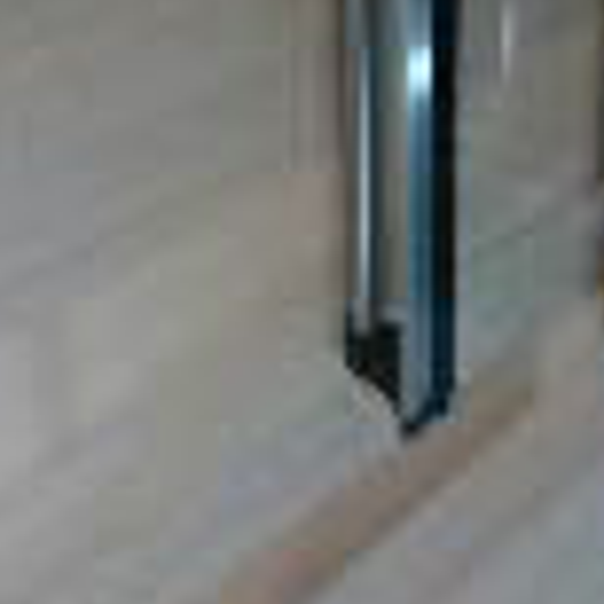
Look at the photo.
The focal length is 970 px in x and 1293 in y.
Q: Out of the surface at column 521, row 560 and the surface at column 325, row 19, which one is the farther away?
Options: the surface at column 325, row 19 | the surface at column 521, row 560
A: the surface at column 521, row 560
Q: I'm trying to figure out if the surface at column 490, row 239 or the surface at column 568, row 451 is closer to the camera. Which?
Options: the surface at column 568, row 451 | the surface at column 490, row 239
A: the surface at column 490, row 239
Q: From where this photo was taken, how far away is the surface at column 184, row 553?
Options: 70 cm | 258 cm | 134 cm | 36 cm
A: 36 cm
